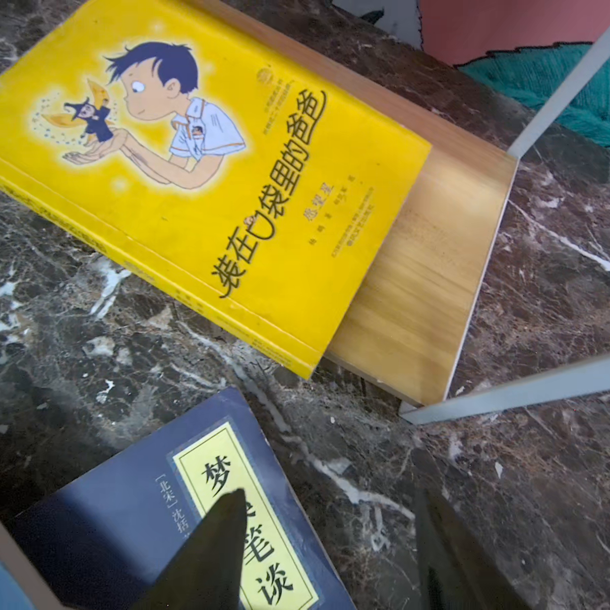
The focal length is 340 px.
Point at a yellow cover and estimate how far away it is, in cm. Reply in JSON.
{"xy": [192, 153], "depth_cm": 17.8}
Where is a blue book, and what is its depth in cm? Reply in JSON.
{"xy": [100, 537], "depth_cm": 15.6}
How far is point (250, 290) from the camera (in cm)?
16.1
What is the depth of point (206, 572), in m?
0.068
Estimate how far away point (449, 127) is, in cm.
26.0
